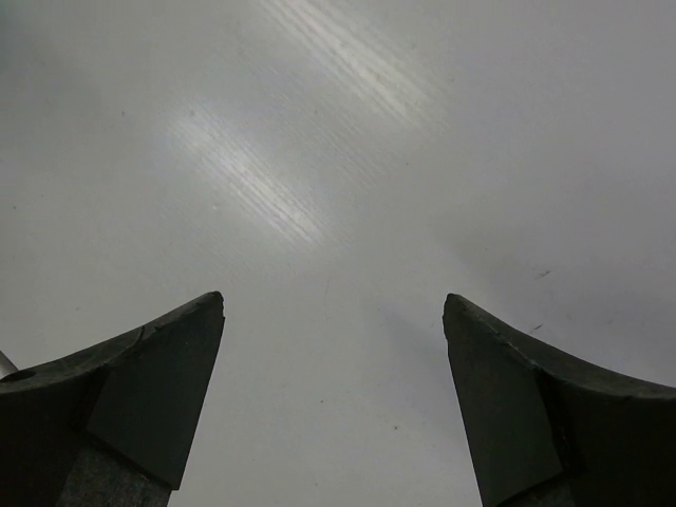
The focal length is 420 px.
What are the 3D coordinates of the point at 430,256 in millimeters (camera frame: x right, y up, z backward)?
(56, -3, -278)

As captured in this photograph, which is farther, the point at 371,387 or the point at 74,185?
the point at 74,185

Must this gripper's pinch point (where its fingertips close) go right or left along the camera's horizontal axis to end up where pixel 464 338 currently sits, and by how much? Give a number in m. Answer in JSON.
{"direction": "right", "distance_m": 0.040}

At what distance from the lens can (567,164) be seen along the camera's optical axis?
246 mm

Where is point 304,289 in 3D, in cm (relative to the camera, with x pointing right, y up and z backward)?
(-3.1, -2.9, -30.7)

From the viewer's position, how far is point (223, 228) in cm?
31.7

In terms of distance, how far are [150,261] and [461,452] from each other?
283mm

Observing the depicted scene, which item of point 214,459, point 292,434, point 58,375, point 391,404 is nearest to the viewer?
point 58,375

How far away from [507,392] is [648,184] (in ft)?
0.703

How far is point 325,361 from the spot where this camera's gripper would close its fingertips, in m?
0.176

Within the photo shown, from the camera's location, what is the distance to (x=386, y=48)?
0.264 m

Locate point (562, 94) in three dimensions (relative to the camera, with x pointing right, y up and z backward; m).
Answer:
(0.127, 0.092, -0.241)

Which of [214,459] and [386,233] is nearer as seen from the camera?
[386,233]

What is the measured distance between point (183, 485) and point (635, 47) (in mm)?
472

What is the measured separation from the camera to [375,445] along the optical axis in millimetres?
312

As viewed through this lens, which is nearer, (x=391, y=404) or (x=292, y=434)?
(x=391, y=404)

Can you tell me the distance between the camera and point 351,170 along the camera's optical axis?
283 millimetres

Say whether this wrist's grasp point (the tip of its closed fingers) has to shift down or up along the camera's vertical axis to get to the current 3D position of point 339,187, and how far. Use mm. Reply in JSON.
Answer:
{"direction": "up", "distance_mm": 62}

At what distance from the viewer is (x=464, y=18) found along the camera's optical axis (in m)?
0.248

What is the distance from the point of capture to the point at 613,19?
0.228 meters

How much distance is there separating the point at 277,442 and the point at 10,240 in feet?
1.014

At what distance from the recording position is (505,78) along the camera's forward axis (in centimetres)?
24.8

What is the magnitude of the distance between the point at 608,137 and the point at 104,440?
0.900 feet

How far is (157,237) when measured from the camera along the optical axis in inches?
13.20

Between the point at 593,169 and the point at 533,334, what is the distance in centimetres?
10.8

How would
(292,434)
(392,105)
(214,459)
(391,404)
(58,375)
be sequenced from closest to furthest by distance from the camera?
(58,375)
(392,105)
(391,404)
(292,434)
(214,459)

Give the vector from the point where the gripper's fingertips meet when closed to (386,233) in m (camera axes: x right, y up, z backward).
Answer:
(0.032, 0.030, -0.134)
